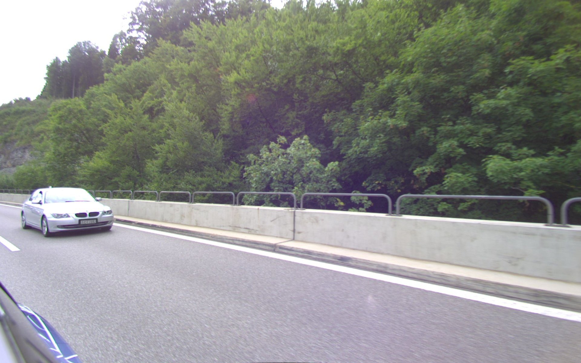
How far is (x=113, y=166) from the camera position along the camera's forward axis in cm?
2313

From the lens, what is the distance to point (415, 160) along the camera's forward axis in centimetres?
982

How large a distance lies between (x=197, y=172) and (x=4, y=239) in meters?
7.79

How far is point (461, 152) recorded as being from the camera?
7.76m

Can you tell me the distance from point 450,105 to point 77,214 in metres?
12.9

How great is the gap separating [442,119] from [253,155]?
851 cm

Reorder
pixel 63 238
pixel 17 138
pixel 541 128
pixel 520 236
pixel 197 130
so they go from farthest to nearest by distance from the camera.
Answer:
1. pixel 17 138
2. pixel 197 130
3. pixel 63 238
4. pixel 541 128
5. pixel 520 236

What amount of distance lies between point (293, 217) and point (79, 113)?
123 ft

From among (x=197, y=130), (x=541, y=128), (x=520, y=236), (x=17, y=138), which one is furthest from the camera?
(x=17, y=138)

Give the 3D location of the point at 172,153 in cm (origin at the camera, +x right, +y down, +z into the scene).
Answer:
(-657, -153, 1742)

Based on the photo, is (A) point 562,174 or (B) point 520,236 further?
(A) point 562,174

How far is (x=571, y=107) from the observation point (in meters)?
6.46

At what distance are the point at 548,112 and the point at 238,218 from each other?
26.0ft

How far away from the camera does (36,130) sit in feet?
252

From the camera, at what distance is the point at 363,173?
37.5 ft

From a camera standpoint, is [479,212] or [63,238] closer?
[479,212]

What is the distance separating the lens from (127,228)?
10920 mm

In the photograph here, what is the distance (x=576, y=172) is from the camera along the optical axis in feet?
22.6

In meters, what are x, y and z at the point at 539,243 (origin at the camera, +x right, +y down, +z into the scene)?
(3.57, 0.85, 4.25)

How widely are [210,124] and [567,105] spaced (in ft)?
53.7

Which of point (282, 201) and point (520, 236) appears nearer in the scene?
point (520, 236)

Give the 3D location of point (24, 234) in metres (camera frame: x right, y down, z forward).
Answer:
(-8.47, 1.69, 9.78)

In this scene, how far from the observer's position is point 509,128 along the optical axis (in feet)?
24.4
